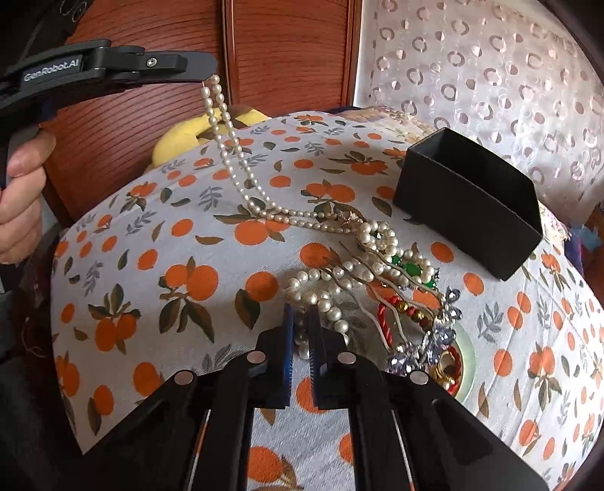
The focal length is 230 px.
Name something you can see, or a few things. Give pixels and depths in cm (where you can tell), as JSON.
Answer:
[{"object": "orange-print cloth", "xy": [181, 272], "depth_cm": 14.9}, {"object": "thin pearl necklace", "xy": [234, 159]}]

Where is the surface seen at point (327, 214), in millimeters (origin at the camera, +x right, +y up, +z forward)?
(21, 32, 184)

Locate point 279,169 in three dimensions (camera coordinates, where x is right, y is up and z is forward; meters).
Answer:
(-0.022, 0.088, 0.228)

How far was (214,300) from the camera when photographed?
136mm

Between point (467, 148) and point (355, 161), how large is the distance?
0.451 ft

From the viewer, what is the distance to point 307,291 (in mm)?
139

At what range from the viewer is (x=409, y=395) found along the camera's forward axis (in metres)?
0.060

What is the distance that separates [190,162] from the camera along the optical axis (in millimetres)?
250

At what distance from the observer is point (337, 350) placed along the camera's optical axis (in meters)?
0.086

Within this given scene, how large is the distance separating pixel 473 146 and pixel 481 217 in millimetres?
128

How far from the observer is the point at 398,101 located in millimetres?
1615

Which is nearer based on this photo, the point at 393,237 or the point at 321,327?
the point at 321,327

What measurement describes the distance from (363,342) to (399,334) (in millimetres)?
21

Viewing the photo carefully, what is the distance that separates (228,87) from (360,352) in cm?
88.2

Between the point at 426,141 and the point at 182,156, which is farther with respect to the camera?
the point at 182,156

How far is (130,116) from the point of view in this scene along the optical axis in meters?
0.468

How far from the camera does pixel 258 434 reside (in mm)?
88

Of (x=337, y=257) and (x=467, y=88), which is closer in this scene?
(x=337, y=257)
